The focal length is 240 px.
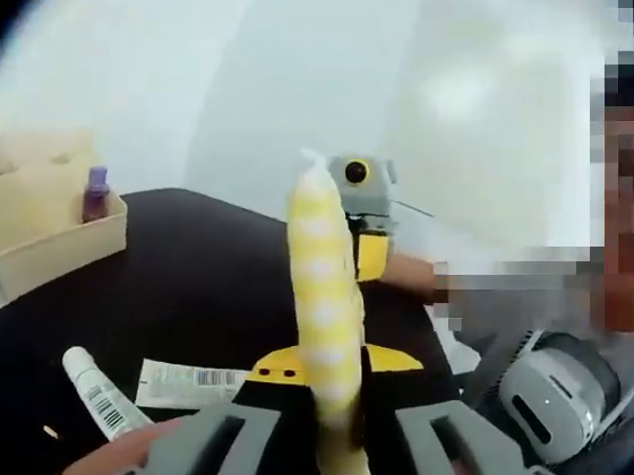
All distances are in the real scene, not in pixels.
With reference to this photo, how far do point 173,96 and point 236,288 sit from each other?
531 mm

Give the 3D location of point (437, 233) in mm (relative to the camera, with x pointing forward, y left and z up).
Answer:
(565, -310, 10)

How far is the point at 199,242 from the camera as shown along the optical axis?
0.37 metres

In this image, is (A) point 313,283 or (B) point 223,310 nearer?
(A) point 313,283

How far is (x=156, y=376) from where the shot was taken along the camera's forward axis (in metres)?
0.13

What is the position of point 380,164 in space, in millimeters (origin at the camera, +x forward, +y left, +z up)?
(226, -63, 73)

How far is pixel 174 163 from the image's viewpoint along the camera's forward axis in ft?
1.92

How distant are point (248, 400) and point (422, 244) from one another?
1.956ft

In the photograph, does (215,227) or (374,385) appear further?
(215,227)

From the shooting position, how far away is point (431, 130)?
0.50m

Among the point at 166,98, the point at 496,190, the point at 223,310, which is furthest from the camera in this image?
the point at 496,190

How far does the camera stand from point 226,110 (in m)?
0.56

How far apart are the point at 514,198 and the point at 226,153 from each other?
0.81 metres

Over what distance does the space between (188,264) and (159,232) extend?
11.0 centimetres

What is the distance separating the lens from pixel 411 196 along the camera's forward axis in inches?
21.77

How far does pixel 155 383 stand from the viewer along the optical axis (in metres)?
0.12

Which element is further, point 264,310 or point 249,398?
point 264,310

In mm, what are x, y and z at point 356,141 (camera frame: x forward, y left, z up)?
(540, -91, 230)

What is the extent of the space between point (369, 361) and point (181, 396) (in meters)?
0.13

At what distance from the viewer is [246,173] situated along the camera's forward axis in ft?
1.98

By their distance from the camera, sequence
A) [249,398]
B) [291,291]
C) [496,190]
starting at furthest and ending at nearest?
[496,190] → [291,291] → [249,398]

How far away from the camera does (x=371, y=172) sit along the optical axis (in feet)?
0.74

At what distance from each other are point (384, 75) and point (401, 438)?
64.6 cm
